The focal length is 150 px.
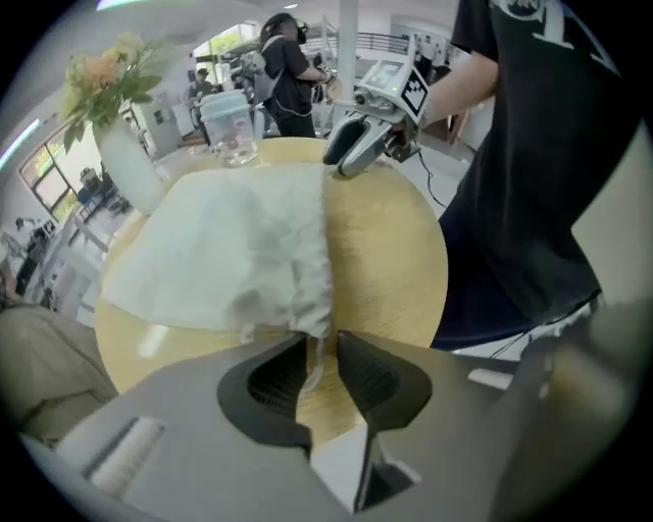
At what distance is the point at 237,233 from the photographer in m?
0.131

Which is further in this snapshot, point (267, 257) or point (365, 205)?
point (365, 205)

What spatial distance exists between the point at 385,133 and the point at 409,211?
0.115 meters

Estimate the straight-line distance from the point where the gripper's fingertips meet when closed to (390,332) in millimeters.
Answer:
52

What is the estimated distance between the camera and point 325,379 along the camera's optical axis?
0.095 m

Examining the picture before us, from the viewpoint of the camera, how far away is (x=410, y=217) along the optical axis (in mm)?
186

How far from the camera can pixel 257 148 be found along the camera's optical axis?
1.058ft

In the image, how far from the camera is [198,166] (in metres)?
0.259

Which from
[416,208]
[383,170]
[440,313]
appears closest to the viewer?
[440,313]

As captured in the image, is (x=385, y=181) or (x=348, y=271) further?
(x=385, y=181)

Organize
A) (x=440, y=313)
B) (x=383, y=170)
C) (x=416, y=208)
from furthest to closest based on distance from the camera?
(x=383, y=170) > (x=416, y=208) > (x=440, y=313)

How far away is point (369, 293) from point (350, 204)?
11.6 centimetres

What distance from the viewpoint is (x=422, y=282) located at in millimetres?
137

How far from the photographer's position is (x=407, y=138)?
0.182 meters

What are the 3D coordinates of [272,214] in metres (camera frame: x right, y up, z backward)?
(-0.048, 0.041, -0.140)

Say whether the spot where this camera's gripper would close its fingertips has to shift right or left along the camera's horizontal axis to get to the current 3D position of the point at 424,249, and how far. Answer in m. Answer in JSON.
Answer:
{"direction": "right", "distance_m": 0.111}

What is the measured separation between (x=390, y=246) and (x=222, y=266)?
0.170 metres

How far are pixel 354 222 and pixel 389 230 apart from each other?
0.140ft

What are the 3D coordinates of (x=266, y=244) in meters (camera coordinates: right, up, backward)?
(-0.049, 0.012, -0.129)

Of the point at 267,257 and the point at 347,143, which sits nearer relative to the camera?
the point at 267,257

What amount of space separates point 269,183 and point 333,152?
127mm

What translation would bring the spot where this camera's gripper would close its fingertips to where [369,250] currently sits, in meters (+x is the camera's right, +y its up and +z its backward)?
(0.041, 0.061, -0.045)

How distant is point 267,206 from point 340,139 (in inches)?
6.83

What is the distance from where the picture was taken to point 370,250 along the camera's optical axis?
155 mm

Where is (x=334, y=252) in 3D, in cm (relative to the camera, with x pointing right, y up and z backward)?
(1.1, 0.5, -15.1)

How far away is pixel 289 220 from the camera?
139 millimetres
